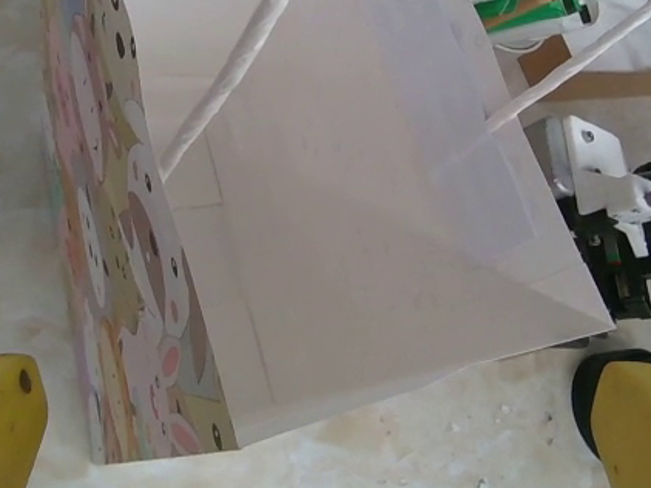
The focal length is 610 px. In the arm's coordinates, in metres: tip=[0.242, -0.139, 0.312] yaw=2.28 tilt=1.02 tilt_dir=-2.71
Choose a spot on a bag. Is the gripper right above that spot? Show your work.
Bag: at (372, 155)
Spot straight below the gripper: (147, 448)
Offset right in the picture ≈ 0.065 m
Offset up in the picture ≈ 0.109 m
Picture right, in the arm's axes = (cos(yaw), sin(yaw)) = (cos(2.28), sin(2.28)) = (-0.651, 0.759)
Picture up, in the arm's axes = (-sin(yaw), cos(yaw)) = (-0.759, -0.651)
Move = offset right × picture right + offset up × picture up = 0.065 × (-0.651, 0.759) + 0.109 × (-0.759, -0.651) = (-0.125, -0.022) m
New position = tip + move = (0.242, -0.139) + (-0.125, -0.022) = (0.117, -0.161) m
Distance to move = √((-0.125)² + (-0.022)²) = 0.127 m
Lined up (within 0.02 m)? 0.127 ≥ 0.02, so no
